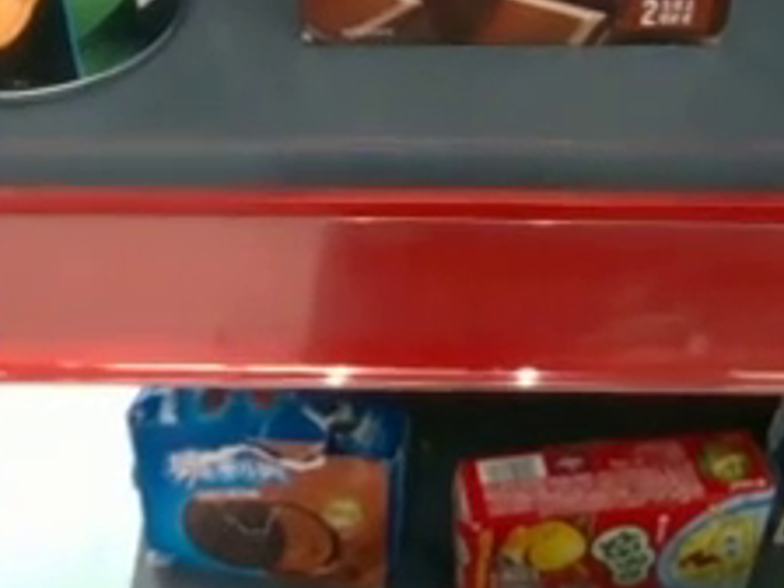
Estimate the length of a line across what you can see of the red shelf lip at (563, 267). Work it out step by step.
Actual size: about 3.8 cm
Edges: (562, 388), (564, 195)
Apparent size = sqrt((564 - 562)^2 + (388 - 195)^2) = 193 px
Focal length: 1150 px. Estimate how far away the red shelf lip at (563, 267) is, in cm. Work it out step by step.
Depth = focal length * actual size / apparent size = 1150 * 3.8 / 193 = 22.6 cm
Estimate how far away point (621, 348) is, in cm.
22.0
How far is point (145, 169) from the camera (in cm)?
21.5
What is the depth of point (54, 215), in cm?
21.3
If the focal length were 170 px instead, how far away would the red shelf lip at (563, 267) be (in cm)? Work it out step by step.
Depth = focal length * actual size / apparent size = 170 * 3.8 / 193 = 3.3 cm
